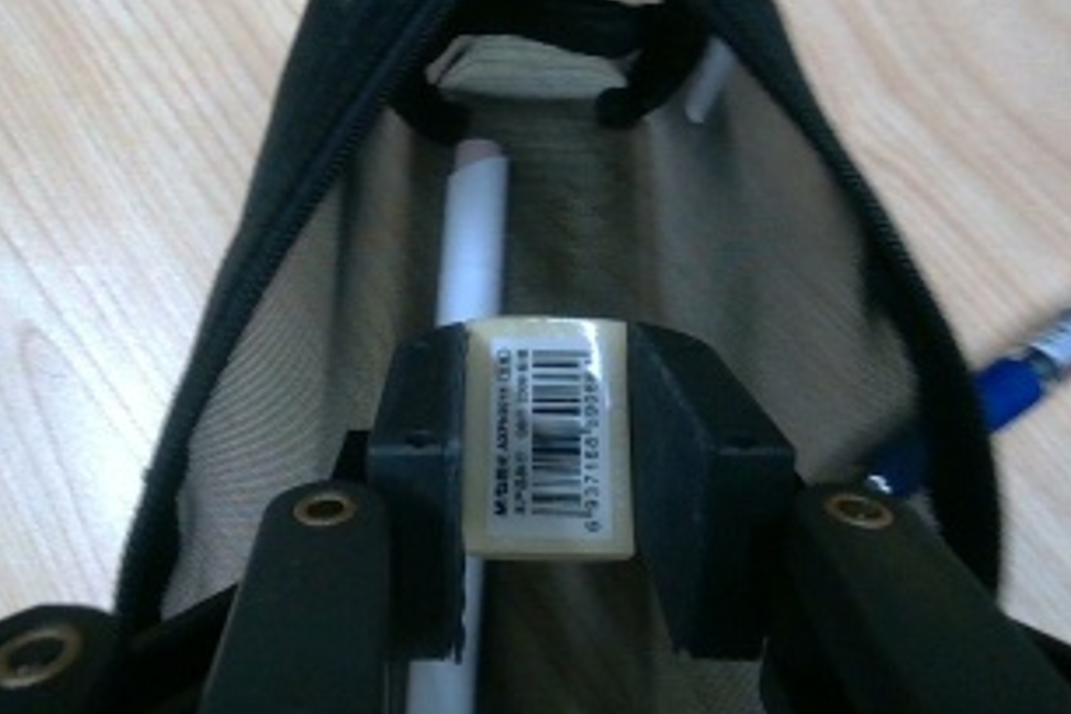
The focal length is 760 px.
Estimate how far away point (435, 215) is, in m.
0.169
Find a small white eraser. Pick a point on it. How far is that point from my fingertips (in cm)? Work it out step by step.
Where the fingertips would meet: at (531, 400), depth ≈ 11.2 cm
Small white eraser: at (547, 446), depth ≈ 10.3 cm
Ahead = object depth - fingertip depth = 10.3 - 11.2 = -0.9 cm
Right of the fingertips ≈ 0.2 cm
Down from the fingertips ≈ 0.6 cm
Distance = √(ahead² + right² + down²) = √((-0.9)² + 0.2² + 0.6²) = 1.1 cm
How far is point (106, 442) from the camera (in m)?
0.160
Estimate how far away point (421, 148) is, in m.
0.172
